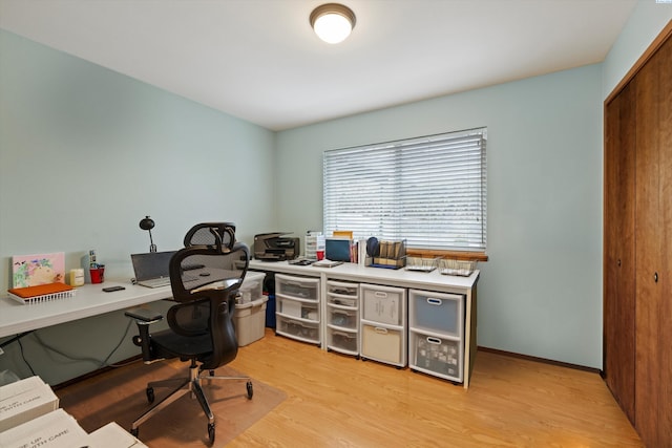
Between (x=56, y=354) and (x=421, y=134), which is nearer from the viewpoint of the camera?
(x=56, y=354)

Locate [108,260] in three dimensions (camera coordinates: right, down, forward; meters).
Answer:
(-1.85, 0.30, 2.35)

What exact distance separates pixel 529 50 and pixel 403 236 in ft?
6.01

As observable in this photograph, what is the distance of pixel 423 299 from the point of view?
7.45 ft

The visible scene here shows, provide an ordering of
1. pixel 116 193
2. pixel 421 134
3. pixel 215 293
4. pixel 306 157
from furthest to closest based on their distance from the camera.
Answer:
pixel 306 157
pixel 421 134
pixel 116 193
pixel 215 293

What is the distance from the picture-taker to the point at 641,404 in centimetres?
157

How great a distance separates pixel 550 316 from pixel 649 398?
3.12 feet

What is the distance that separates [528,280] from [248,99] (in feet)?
10.2

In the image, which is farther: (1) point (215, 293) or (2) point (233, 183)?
(2) point (233, 183)

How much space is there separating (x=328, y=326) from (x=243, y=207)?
176 cm

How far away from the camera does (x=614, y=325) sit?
1.98 metres

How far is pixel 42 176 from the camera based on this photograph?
203cm

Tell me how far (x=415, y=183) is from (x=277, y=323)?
207 cm

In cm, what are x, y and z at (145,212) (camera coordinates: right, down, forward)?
(-171, -10, 260)

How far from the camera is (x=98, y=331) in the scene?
90.4 inches

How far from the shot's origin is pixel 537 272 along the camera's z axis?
2.44 meters

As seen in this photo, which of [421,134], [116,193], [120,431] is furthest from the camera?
[421,134]

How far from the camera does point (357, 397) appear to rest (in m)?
2.02

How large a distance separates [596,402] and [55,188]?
13.2ft

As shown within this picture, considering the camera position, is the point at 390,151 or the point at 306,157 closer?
the point at 390,151

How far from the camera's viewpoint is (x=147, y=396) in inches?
76.7

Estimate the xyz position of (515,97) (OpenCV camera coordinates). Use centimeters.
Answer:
(155, -110, 250)

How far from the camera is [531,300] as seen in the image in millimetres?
2471
